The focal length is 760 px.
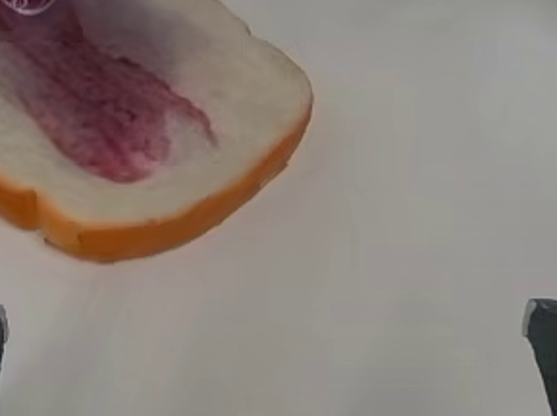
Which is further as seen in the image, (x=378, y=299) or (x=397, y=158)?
(x=397, y=158)

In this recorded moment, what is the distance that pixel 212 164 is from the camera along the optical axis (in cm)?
20.5

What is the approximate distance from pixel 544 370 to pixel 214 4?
0.185m

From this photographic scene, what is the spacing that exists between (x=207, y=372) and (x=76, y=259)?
0.143 ft

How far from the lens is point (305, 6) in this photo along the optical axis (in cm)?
27.5

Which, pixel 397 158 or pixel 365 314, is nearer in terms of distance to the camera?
pixel 365 314

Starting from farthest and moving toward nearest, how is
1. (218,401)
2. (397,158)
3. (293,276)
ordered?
(397,158) → (293,276) → (218,401)

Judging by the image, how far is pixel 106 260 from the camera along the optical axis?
0.606 feet

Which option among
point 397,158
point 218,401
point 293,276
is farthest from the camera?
point 397,158

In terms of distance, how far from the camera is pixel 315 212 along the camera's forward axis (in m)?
0.209

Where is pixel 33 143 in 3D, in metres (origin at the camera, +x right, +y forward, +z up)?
(-0.064, 0.198, 0.017)

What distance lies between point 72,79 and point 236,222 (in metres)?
0.063

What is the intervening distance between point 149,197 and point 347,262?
5.3cm

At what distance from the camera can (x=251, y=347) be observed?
17.6 cm

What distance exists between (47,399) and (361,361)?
0.072 metres

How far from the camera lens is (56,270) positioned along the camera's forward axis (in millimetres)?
180

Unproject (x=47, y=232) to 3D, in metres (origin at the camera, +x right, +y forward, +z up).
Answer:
(-0.057, 0.185, -0.006)

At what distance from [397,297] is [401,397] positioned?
0.094 feet

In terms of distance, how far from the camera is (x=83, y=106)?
0.684 feet

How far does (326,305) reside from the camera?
0.619 ft

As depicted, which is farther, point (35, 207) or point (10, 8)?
point (10, 8)

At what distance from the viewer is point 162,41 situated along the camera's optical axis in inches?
9.22

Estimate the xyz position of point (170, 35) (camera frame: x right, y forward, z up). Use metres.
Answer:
(-0.033, 0.237, 0.052)
